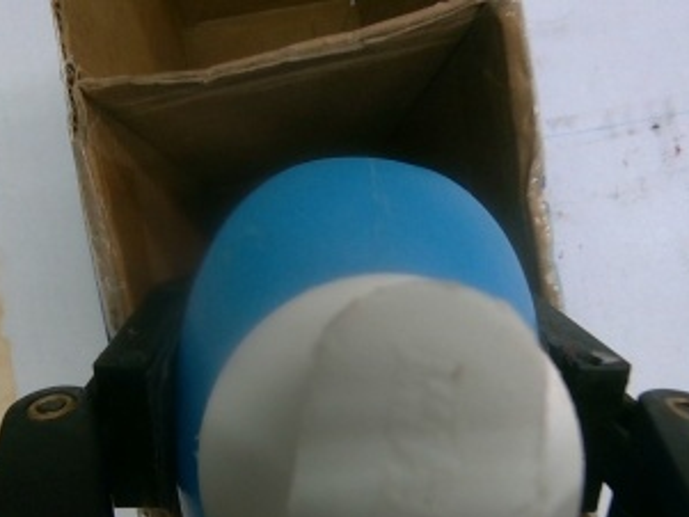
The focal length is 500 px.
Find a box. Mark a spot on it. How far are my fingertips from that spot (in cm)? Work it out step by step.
Where the fingertips would meet: pixel (329, 307), depth ≈ 11.4 cm
Box: pixel (227, 88), depth ≈ 12.4 cm
Forward = object depth - fingertip depth = 12.4 - 11.4 = 1.0 cm
Right of the fingertips ≈ -2.4 cm
Down from the fingertips ≈ -5.4 cm
Total distance = sqrt(forward^2 + right^2 + down^2) = sqrt(1.0^2 + (-2.4)^2 + (-5.4)^2) = 6.0 cm
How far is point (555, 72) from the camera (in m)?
0.265
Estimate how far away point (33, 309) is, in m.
0.279
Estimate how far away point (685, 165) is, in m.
0.262
